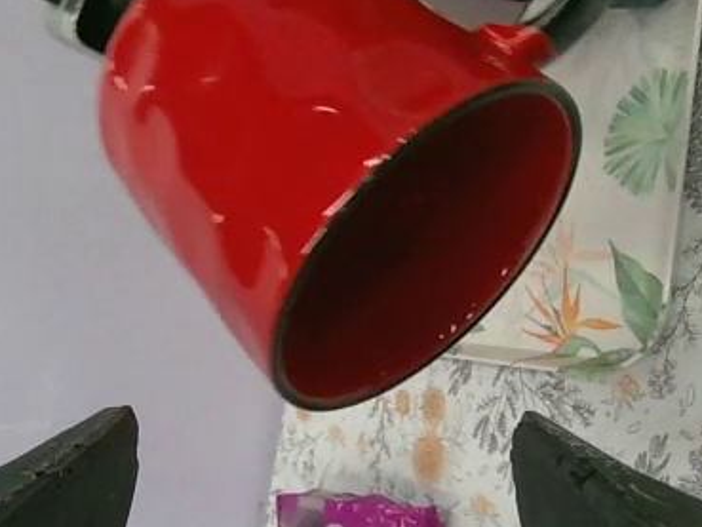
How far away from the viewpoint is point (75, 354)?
0.660m

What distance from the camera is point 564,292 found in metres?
0.468

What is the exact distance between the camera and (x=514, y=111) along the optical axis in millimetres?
163

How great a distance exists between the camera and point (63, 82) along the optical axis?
63.9 cm

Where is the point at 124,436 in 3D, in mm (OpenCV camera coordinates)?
(-43, 33, 136)

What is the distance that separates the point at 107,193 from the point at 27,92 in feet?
0.341

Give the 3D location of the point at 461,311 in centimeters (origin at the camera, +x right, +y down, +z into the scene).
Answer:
(2.8, 1.3, 19.2)

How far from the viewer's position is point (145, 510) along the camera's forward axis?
2.319 ft

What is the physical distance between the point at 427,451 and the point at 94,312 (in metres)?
0.326

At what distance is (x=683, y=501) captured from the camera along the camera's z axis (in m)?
0.097

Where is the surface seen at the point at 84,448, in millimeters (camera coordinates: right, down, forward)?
(-43, 30, 116)

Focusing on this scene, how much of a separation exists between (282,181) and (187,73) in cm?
3.6

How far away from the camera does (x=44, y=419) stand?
25.54 inches

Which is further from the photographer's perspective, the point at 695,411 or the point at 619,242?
the point at 619,242

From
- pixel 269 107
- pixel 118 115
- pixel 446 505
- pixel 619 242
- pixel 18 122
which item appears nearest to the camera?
pixel 269 107

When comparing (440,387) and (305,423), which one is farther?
(305,423)

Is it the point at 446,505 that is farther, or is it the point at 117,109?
the point at 446,505

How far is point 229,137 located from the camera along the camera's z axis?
0.140m

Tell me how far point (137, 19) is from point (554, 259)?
0.368m

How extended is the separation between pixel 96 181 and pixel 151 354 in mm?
168

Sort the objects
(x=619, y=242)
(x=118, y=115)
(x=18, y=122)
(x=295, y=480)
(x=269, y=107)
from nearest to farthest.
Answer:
(x=269, y=107) → (x=118, y=115) → (x=619, y=242) → (x=18, y=122) → (x=295, y=480)

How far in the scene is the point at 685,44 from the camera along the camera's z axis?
425mm

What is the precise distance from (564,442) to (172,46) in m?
0.107
